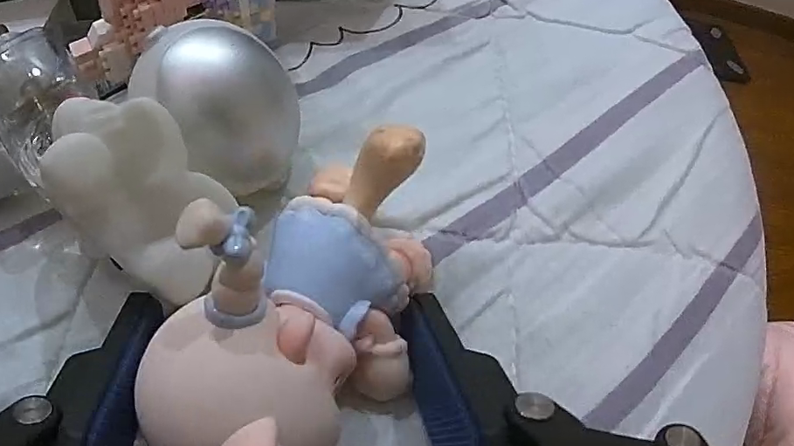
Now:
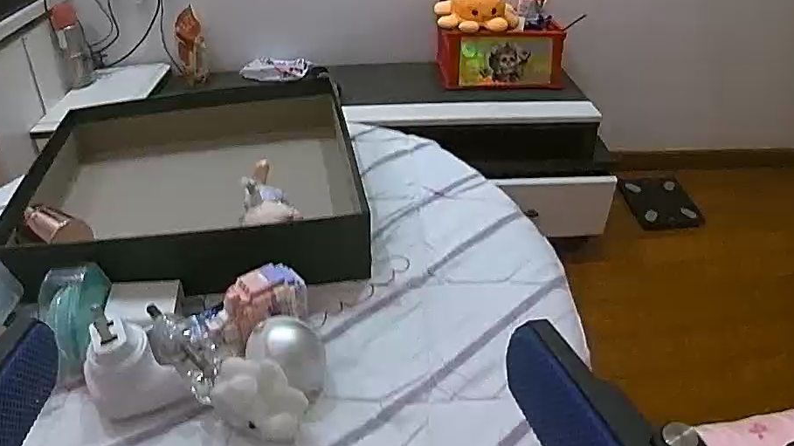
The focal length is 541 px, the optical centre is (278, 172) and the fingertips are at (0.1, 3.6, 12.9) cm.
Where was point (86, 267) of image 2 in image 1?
out of view
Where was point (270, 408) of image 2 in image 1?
[147, 216]
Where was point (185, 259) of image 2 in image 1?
out of view
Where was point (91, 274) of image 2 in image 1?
out of view
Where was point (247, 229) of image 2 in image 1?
out of view
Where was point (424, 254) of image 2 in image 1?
out of view
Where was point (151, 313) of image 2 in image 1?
out of view
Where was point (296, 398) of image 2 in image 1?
[209, 196]
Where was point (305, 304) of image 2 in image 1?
[269, 16]
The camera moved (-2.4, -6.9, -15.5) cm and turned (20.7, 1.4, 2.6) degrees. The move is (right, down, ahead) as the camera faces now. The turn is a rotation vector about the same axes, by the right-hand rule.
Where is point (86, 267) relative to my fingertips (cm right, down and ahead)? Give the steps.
Match in image 1: out of view, so can't triangulate
Depth ≈ 33.2 cm
Right of the camera ≈ -12.5 cm
Down from the camera ≈ 6.2 cm
Offset = (right, down, depth) - fingertips = (-12.5, 6.2, 33.2) - (0.1, 3.6, 12.9) = (-12.6, 2.6, 20.3) cm
Is that point where the fingertips would close? no
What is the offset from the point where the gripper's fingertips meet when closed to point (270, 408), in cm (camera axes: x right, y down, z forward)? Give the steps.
Match in image 1: (147, 216)
Lens distortion: noticeable, but triangulation still works here
Corrected for the turn = (147, 216) rotated by (-20.7, -1.4, -2.6) degrees = (125, 437)
Parallax in x = 125 - 270 = -145 px
Pixels from centre = 125 - 278 = -153 px
Depth = (focal length * move right - pixels from centre * move ahead) / parallax = (541 * (-2.4) - (-153) * (-15.5)) / (-145) = (-1298.4 - 2371.5) / (-145) = -3669.9 / (-145) = 25.3 cm
Right of the camera ≈ -0.4 cm
Down from the camera ≈ 11.8 cm
Offset = (right, down, depth) - fingertips = (-0.4, 11.8, 25.3) - (0.1, 3.6, 12.9) = (-0.5, 8.2, 12.4) cm
Is that point where the fingertips would close? no
